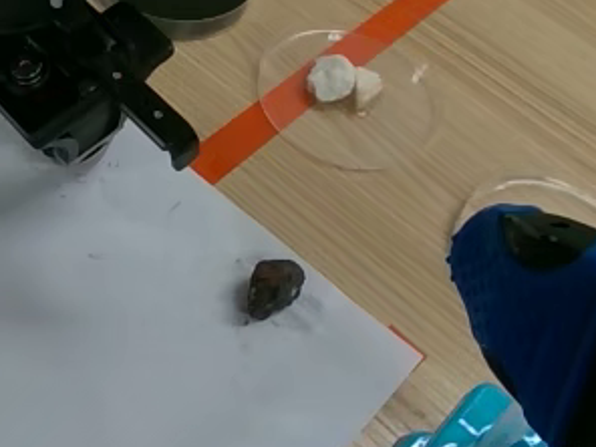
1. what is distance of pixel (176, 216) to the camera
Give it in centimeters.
33.3 cm
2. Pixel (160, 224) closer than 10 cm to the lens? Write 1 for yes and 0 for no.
0
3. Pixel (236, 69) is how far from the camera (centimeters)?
38.8 cm
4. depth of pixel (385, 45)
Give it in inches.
16.6 in
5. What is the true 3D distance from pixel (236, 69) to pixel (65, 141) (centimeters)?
12.3 cm
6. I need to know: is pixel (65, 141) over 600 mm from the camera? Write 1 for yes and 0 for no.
0
